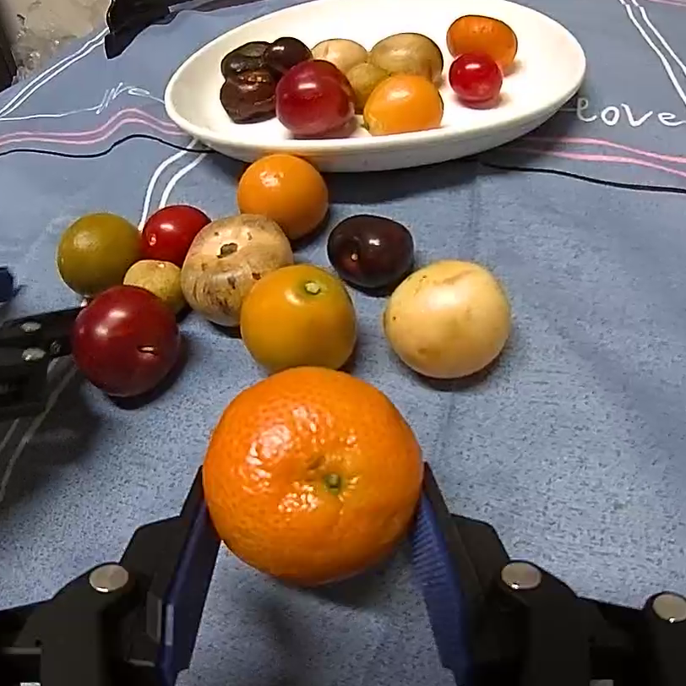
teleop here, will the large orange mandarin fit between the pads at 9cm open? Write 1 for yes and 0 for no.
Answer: 1
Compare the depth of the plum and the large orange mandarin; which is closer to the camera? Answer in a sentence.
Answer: It's the large orange mandarin.
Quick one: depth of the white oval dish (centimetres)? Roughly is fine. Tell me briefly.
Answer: 26cm or so.
